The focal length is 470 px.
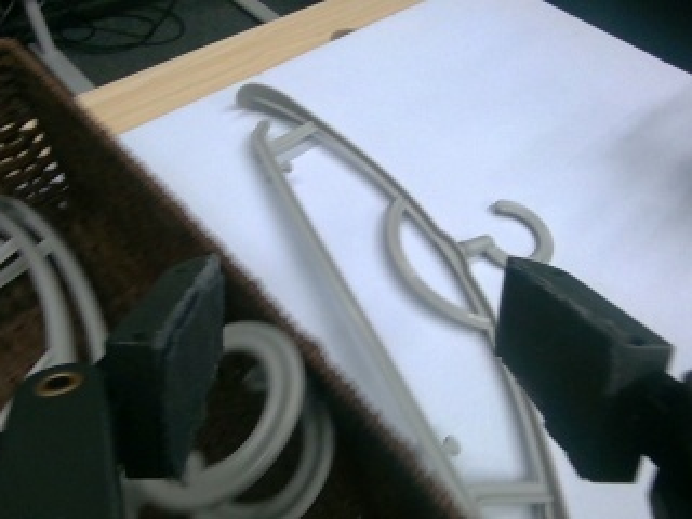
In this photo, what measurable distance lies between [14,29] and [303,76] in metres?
1.503

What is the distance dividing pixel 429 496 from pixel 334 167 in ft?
0.970

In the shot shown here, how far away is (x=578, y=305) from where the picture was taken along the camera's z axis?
7.9 centimetres

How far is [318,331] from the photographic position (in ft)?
1.011

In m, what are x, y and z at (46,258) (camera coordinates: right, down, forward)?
(-0.175, -0.001, 0.263)

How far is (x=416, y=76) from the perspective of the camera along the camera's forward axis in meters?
0.489

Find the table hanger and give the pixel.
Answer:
[349,217]

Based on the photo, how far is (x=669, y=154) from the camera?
46.6cm

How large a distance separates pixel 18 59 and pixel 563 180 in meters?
0.415

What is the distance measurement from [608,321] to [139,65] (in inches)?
67.45

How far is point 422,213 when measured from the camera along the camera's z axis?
368 mm

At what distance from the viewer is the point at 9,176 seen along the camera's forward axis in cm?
29.1

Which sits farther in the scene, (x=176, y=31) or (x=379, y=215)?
(x=176, y=31)

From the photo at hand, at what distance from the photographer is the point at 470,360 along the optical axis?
31.2 centimetres

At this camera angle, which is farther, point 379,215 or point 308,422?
point 379,215

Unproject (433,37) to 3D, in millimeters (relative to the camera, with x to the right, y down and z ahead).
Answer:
(99, -251, 537)

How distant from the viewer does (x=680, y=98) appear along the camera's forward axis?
1.724 ft

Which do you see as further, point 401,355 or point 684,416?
point 401,355
